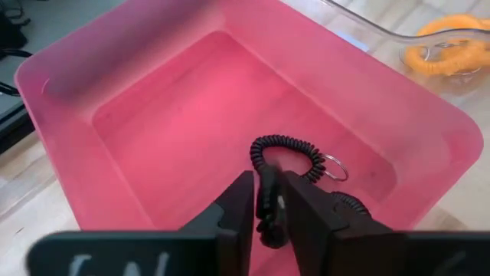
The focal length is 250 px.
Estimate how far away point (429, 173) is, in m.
0.15
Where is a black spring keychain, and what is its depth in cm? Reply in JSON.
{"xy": [300, 146], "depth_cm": 19.2}
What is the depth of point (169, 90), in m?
0.24
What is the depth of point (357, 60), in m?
0.16
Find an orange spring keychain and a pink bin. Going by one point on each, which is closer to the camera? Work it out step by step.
Orange spring keychain: pixel (465, 54), depth ≈ 19.4 cm
Pink bin: pixel (186, 77), depth ≈ 24.6 cm
Comparison: 19.4 < 24.6
Answer: orange spring keychain
